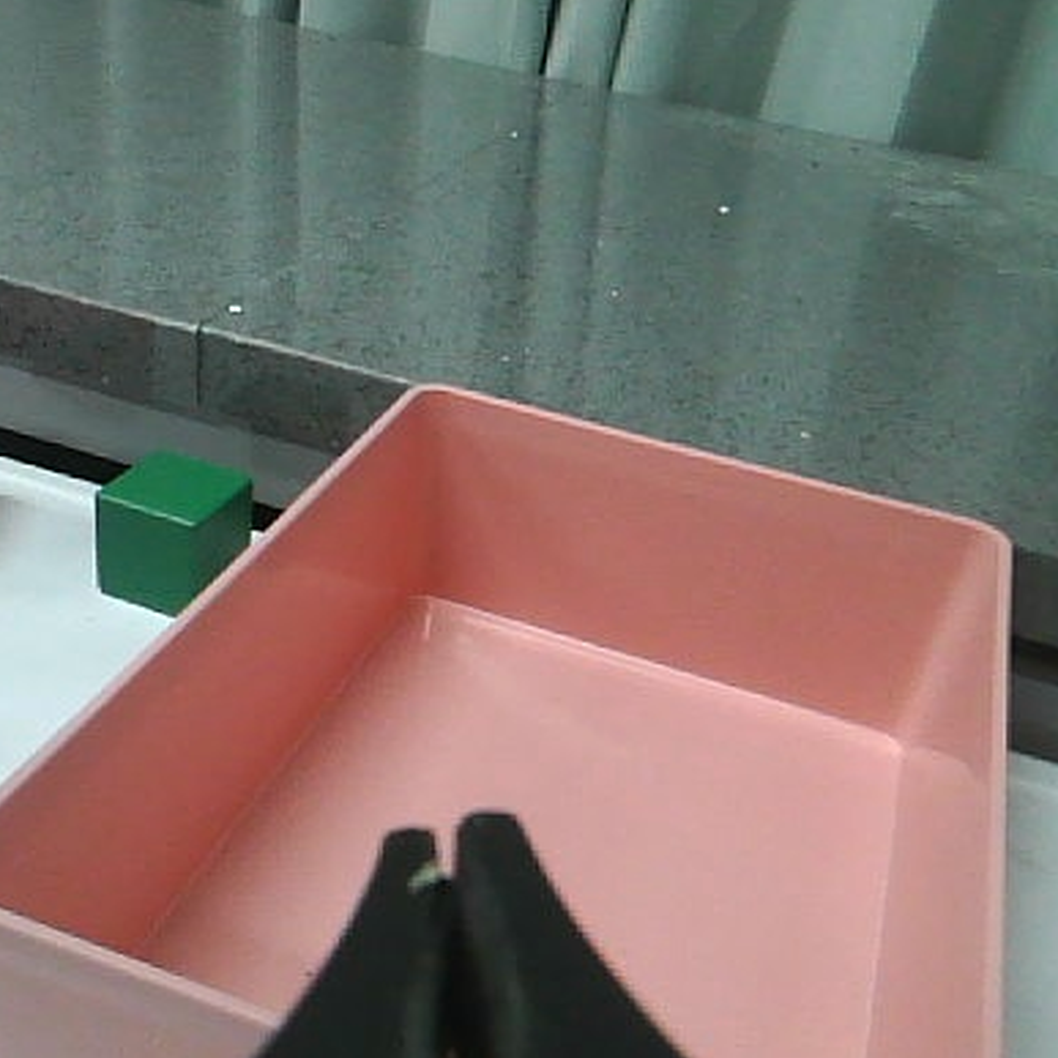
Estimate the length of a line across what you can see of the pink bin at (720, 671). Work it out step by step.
True span ≈ 25.6 cm
Edge pixels: (27, 770), (1001, 836)
Span in pixels = √((1001 − 27)² + (836 − 770)²) = 976 px
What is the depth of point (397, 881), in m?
0.100
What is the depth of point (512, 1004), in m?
0.083
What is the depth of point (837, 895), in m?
0.470
